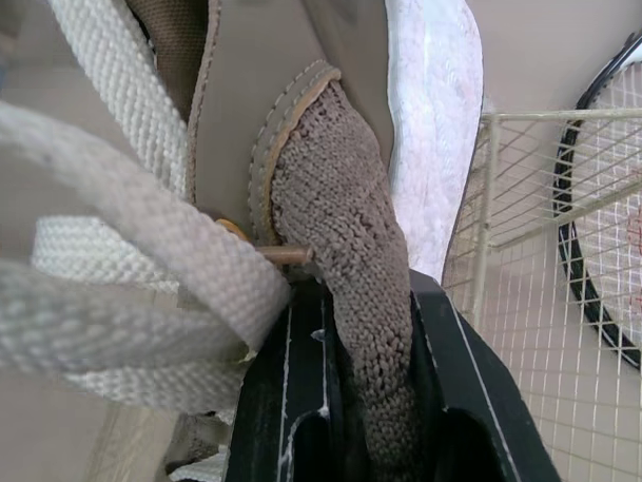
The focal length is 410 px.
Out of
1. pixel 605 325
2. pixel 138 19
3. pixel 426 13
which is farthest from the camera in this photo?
pixel 605 325

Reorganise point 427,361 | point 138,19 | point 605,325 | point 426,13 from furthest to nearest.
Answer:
point 605,325 > point 426,13 > point 138,19 > point 427,361

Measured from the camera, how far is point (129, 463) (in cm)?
30.2

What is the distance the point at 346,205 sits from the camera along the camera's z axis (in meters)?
0.07

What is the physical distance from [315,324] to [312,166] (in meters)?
0.03

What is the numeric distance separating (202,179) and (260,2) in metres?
0.04

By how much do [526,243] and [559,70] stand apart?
18.7 cm

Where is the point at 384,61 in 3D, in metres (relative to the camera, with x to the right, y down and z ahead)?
(0.017, -0.048, 0.110)

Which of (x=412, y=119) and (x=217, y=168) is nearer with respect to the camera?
(x=217, y=168)

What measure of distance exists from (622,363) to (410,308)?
0.39 metres

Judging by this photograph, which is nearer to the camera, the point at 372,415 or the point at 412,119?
the point at 372,415

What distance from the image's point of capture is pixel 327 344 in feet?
0.20

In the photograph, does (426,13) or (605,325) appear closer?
(426,13)

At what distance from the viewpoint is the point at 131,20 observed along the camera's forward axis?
8.4 centimetres

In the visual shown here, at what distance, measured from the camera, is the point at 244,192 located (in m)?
0.07

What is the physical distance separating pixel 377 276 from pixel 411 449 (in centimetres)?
2.7

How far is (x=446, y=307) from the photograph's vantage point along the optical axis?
0.228 feet

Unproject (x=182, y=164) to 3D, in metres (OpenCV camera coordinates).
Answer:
(-0.026, -0.015, 0.078)

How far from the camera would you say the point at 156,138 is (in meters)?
0.08

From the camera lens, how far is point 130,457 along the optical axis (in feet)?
0.99

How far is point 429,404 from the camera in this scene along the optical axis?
5.9cm

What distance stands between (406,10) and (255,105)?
0.07 metres

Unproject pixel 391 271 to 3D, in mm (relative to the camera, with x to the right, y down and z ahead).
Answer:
(11, 5, 67)
